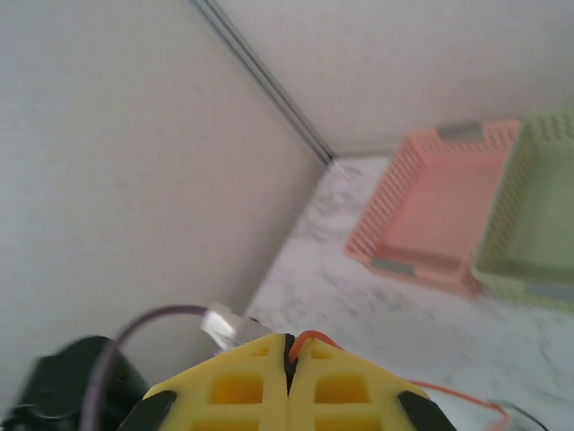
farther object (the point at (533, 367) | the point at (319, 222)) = The point at (319, 222)
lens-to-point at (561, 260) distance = 463mm
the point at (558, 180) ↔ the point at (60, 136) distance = 809mm
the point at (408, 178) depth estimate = 706mm
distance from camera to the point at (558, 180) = 530mm
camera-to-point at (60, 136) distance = 607mm
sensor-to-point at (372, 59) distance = 665mm
